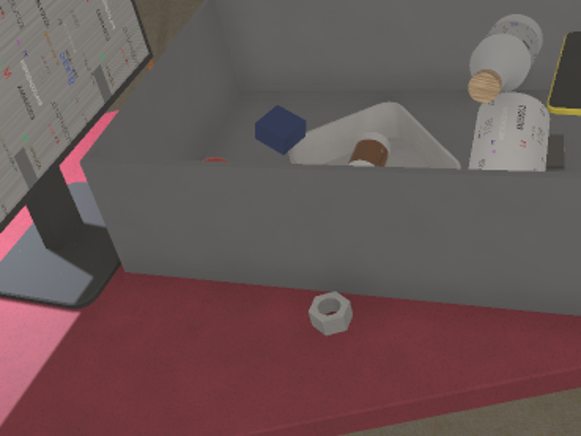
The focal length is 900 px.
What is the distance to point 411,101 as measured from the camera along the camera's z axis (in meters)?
1.251

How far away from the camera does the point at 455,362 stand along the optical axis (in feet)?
2.956

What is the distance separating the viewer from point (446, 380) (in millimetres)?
888

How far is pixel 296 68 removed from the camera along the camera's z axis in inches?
51.41

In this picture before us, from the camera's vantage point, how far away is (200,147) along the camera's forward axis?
125.2cm

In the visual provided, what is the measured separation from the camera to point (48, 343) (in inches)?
40.67

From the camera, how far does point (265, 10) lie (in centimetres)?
125.4

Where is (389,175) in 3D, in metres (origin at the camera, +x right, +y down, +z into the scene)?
(0.094, -0.041, 0.870)

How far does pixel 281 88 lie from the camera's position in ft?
4.396

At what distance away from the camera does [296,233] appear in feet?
3.158
